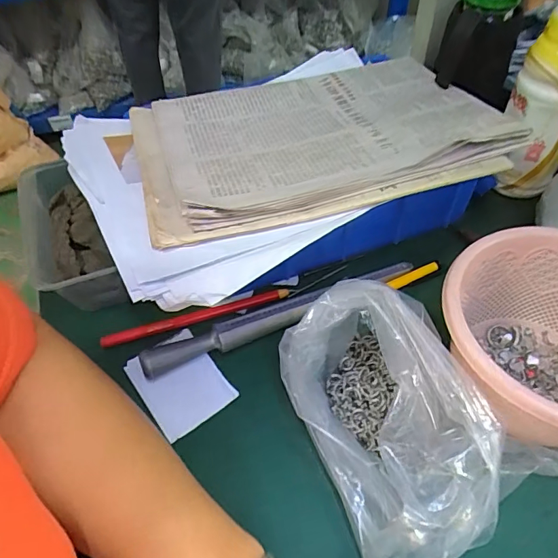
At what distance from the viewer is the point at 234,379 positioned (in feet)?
1.154

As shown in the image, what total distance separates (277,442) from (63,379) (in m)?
0.151

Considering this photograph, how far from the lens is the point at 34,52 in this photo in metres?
2.309

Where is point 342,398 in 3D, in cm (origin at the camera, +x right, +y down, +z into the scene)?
(4.5, 8.5, 32.8)

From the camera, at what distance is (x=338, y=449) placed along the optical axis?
0.293 metres

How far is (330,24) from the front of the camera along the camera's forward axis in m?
1.827

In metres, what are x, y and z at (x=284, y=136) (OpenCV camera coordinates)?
(0.005, -0.122, 0.395)

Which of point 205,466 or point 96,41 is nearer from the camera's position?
point 205,466

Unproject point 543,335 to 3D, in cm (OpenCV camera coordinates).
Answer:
(21.0, 4.5, 36.7)

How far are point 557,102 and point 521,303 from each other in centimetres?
17.7

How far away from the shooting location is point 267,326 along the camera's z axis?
1.217ft

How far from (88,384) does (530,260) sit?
12.26 inches

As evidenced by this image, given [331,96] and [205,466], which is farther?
[331,96]

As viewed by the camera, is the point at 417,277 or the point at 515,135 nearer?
the point at 515,135

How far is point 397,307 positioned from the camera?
28.5 cm

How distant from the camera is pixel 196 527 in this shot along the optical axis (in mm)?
224

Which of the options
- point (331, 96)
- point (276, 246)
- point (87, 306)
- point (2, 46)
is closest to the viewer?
point (276, 246)

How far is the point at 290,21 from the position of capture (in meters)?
1.752

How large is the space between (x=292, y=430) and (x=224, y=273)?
12.4 cm

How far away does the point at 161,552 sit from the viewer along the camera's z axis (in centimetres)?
21.3

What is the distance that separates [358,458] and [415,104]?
30.6 cm

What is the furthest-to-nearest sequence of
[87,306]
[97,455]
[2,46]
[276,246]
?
1. [2,46]
2. [87,306]
3. [276,246]
4. [97,455]

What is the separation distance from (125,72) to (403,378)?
7.652ft
